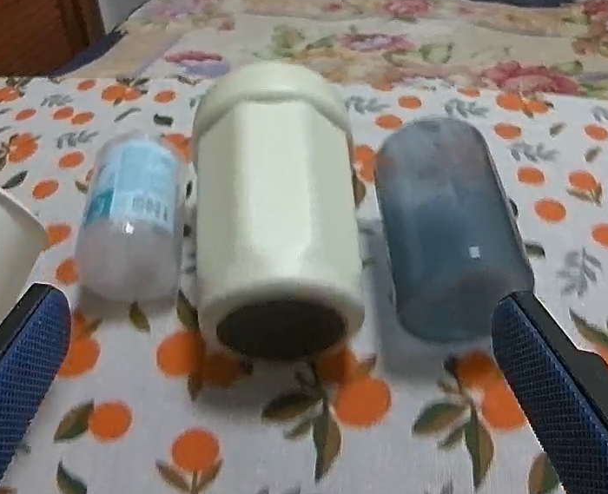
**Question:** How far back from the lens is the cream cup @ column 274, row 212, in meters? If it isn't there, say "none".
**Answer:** roughly 0.214 m

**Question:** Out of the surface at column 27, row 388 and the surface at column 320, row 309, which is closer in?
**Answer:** the surface at column 27, row 388

